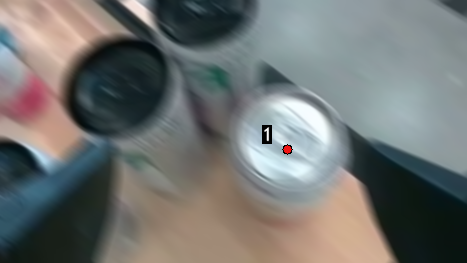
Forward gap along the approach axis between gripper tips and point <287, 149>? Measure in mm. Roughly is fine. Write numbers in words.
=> Eighty-seven millimetres.
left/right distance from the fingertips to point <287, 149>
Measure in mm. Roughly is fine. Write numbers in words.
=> Right: twenty-eight millimetres.
